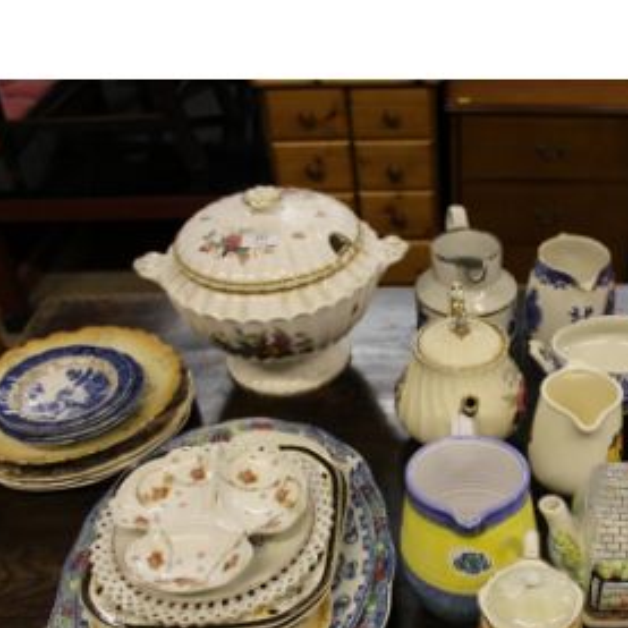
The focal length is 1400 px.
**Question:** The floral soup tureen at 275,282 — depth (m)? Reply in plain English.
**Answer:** That's 1.59 m.

